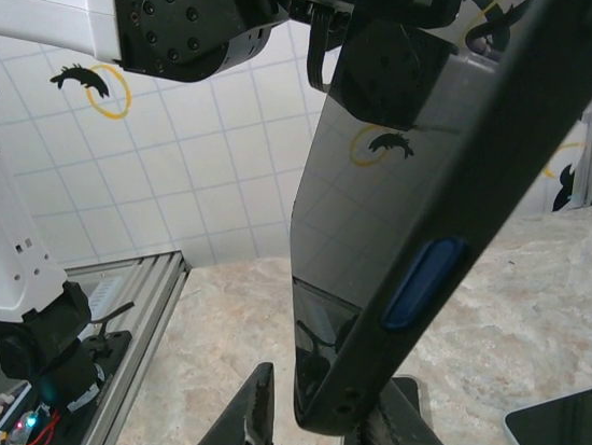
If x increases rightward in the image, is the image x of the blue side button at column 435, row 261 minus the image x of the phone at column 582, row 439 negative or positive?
negative
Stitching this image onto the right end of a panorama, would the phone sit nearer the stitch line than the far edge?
no
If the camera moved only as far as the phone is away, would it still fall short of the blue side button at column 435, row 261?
no
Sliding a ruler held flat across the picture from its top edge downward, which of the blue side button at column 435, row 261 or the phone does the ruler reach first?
the blue side button
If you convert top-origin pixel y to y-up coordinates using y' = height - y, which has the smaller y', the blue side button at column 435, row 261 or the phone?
the phone
